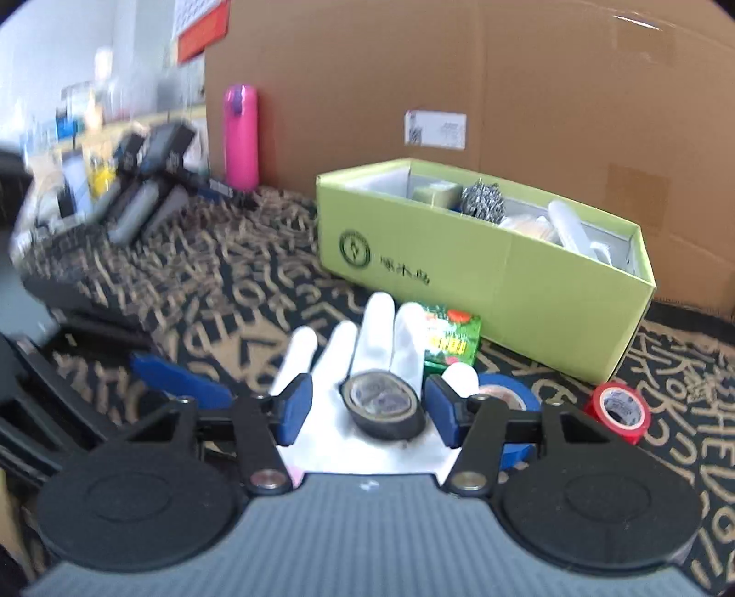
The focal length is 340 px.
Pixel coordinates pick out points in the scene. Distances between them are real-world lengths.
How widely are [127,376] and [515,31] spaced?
45.6 cm

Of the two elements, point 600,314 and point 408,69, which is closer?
point 600,314

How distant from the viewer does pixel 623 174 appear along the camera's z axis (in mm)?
246

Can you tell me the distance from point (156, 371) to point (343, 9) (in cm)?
47.4

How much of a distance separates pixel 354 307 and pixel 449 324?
84mm

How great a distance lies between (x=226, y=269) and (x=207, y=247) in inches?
2.81

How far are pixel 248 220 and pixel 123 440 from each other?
432 mm

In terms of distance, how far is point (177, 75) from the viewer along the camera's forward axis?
765 mm

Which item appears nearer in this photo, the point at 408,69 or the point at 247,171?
the point at 408,69

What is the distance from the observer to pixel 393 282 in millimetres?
281

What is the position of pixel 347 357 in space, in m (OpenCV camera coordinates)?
(-0.012, 0.034, 0.190)

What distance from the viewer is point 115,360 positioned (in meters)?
0.143

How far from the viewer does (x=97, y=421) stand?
0.080m

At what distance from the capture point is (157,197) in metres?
0.389

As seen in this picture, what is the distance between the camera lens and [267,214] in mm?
463

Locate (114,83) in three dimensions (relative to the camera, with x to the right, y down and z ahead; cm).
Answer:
(-79.4, -66.9, 67.9)

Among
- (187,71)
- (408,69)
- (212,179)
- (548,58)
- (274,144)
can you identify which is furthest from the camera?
(187,71)

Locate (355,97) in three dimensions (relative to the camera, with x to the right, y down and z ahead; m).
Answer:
(-0.017, -0.268, 0.401)

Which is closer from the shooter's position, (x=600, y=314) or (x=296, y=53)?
(x=600, y=314)

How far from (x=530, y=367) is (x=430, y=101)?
0.303m

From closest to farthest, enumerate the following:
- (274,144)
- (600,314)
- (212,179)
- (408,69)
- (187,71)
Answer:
(600,314), (408,69), (212,179), (274,144), (187,71)

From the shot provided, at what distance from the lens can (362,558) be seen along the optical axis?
0.035 m

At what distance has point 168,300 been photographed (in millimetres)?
277
